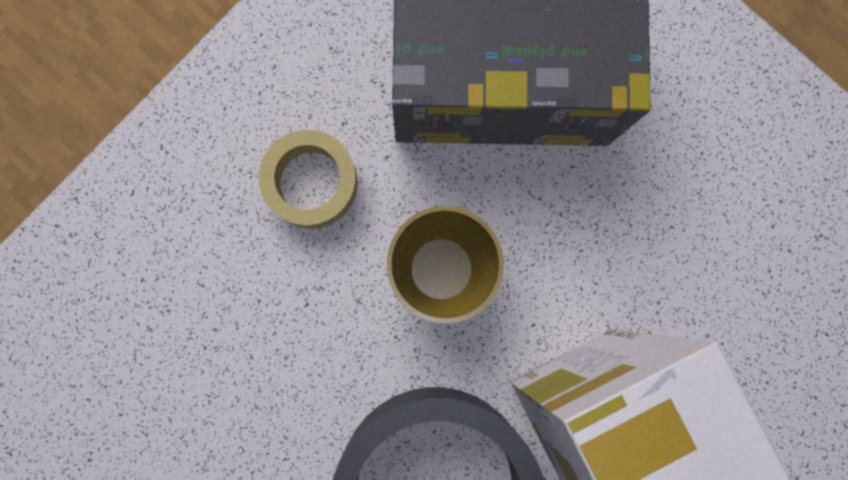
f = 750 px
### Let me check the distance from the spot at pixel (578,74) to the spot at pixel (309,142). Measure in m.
0.133

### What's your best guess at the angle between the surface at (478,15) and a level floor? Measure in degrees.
0

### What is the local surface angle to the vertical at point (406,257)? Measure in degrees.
18

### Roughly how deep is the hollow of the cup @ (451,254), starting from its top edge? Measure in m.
0.043

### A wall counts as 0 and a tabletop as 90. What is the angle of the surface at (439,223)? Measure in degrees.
13

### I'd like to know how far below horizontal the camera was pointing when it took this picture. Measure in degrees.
85

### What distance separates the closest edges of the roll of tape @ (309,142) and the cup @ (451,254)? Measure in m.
0.032

